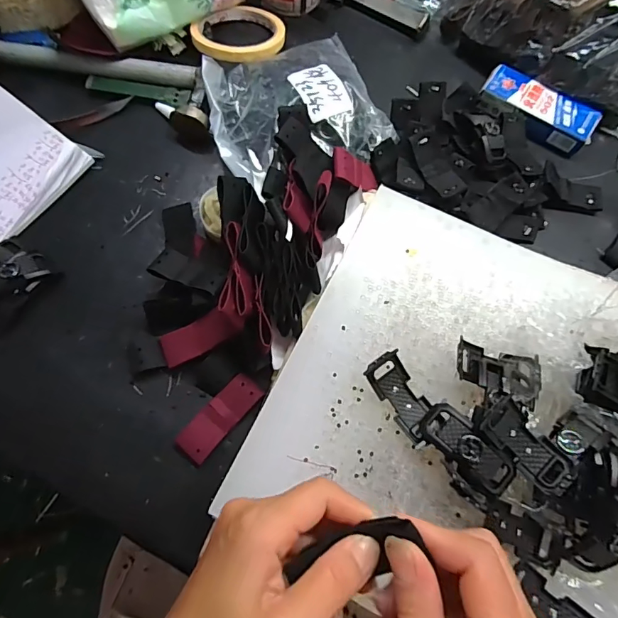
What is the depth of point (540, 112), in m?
0.412
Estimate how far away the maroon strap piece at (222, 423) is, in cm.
32.3
